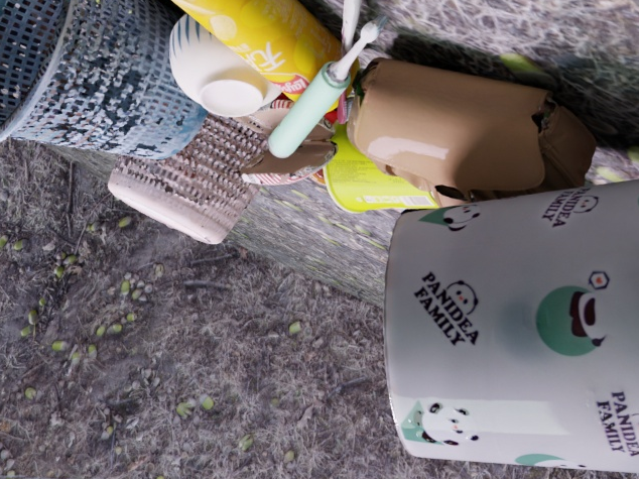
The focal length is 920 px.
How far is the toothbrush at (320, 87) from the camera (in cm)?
75.4
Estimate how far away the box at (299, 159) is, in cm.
92.7
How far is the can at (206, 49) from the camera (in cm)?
93.8
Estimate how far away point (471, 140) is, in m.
0.72
